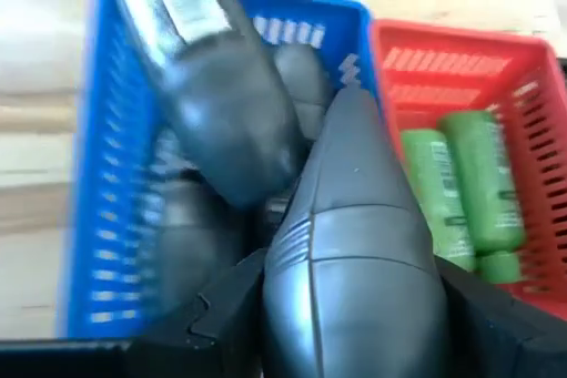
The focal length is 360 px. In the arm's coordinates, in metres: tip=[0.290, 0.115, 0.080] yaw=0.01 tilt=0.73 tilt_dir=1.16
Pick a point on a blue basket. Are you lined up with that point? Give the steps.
Blue basket: at (85, 211)
Where the gripper would land, going straight down: (343, 265)
Error right in the image ~ -0.079 m
Error up in the image ~ 0.019 m
Image right, in the arm's axes = (cos(yaw), sin(yaw)) = (cos(0.01), sin(0.01)) = (1.000, 0.010)
Image up, in the arm's axes = (-sin(yaw), cos(yaw)) = (-0.010, 1.000)
Move = error right * image right + error up * image up = -0.079 * (1.000, 0.010) + 0.019 * (-0.010, 1.000) = (-0.079, 0.018) m
New position = tip + move = (0.290, 0.115) + (-0.079, 0.018) = (0.211, 0.133) m
Length of the move = sqrt((-0.079)**2 + 0.018**2) = 0.081 m
Lined up (within 0.02 m)? 0.081 >= 0.02, so no
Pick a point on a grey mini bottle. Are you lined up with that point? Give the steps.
Grey mini bottle: at (219, 105)
Where the gripper would land, going straight down: (343, 265)
Error right in the image ~ -0.040 m
Error up in the image ~ 0.048 m
Image right, in the arm's axes = (cos(yaw), sin(yaw)) = (cos(0.01), sin(0.01)) = (1.000, 0.010)
Image up, in the arm's axes = (-sin(yaw), cos(yaw)) = (-0.010, 1.000)
Move = error right * image right + error up * image up = -0.040 * (1.000, 0.010) + 0.048 * (-0.010, 1.000) = (-0.040, 0.048) m
New position = tip + move = (0.290, 0.115) + (-0.040, 0.048) = (0.250, 0.163) m
Length of the move = sqrt((-0.040)**2 + 0.048**2) = 0.062 m
Lined up (within 0.02 m)? 0.062 >= 0.02, so no
